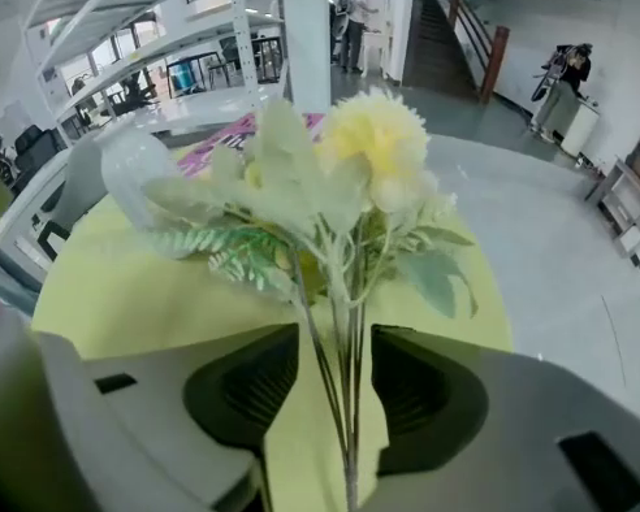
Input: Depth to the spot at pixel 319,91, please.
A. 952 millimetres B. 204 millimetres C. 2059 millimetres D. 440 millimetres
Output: A
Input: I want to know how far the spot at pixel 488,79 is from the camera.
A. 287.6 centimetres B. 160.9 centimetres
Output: B
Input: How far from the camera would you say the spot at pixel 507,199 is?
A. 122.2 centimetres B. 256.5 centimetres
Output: A
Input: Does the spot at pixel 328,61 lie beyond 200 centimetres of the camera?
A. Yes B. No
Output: B
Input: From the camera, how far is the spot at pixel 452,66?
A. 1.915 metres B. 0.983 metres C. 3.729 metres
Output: A
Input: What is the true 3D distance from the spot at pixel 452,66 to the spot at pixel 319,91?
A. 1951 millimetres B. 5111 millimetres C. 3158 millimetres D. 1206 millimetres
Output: C
